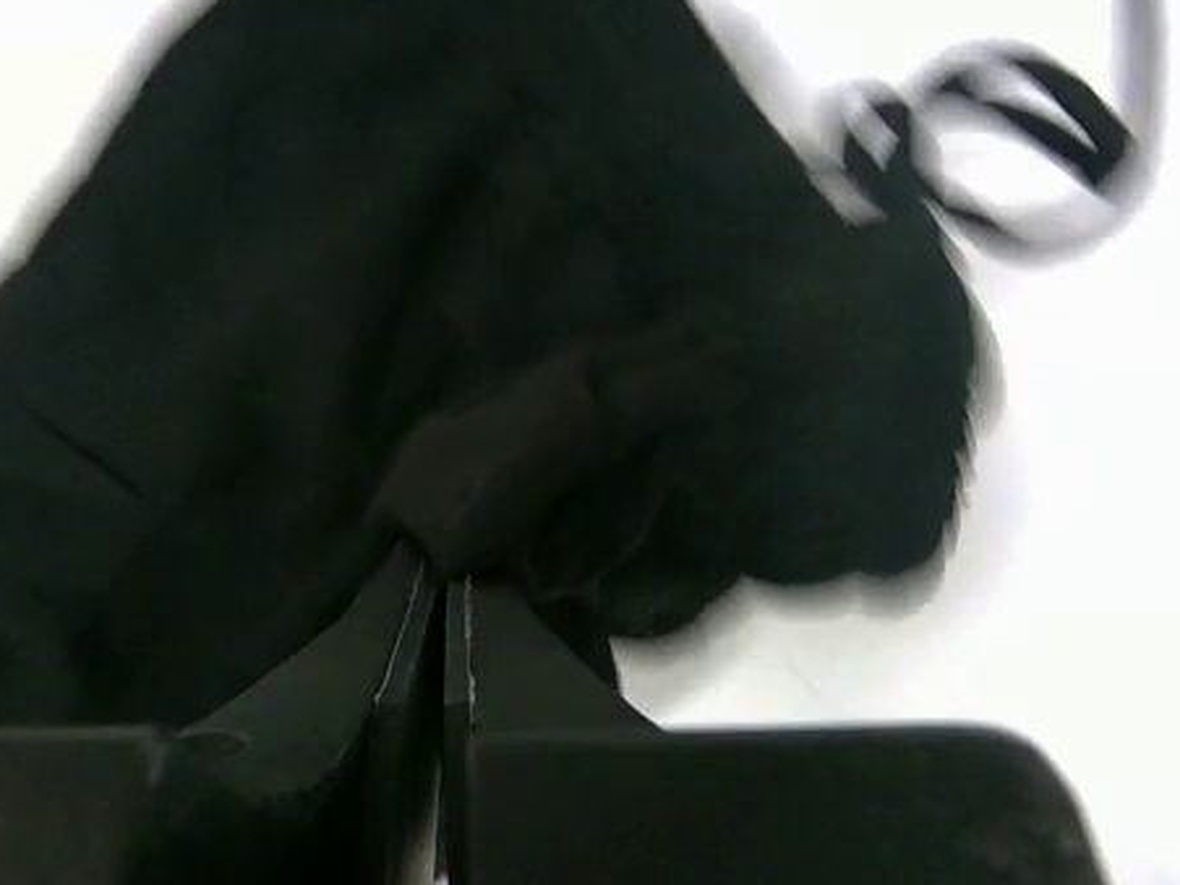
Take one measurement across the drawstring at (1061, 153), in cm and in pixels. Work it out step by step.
Real size ≈ 5.0 cm
Opposite edges: (992, 44), (1111, 231)
Apparent size = √((1111 - 992)² + (231 - 44)²) = 222 px
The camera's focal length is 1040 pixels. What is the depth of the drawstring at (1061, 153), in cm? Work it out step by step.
Depth = focal length · real size / apparent size = 1040 · 5.0 / 222 = 23.4 cm
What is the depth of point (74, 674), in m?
0.37
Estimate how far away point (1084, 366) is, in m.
0.24
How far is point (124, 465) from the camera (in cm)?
33.3
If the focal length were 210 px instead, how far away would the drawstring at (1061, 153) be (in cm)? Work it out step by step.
Depth = focal length · real size / apparent size = 210 · 5.0 / 222 = 4.7 cm
